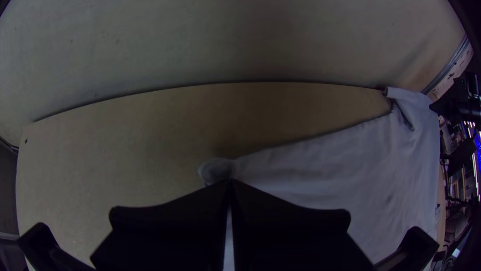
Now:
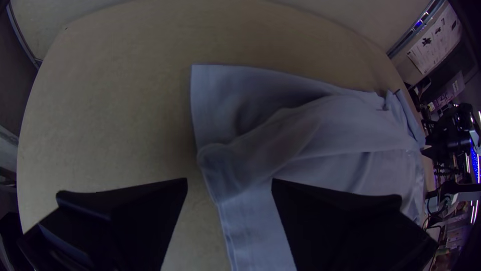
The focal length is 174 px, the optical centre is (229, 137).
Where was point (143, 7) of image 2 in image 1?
[126, 123]
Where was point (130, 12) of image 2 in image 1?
[104, 136]
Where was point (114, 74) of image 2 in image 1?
out of view
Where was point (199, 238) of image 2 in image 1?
out of view
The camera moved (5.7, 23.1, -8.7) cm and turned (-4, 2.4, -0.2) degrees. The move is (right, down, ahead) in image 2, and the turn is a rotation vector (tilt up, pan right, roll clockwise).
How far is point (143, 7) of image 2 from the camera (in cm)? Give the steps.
In image 1: (126, 123)
Lens distortion: too large to triangulate
Depth by eye ≈ 23.6 cm
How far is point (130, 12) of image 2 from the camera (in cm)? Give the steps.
In image 1: (104, 136)
Lens distortion: too large to triangulate
Depth by eye ≈ 22.6 cm
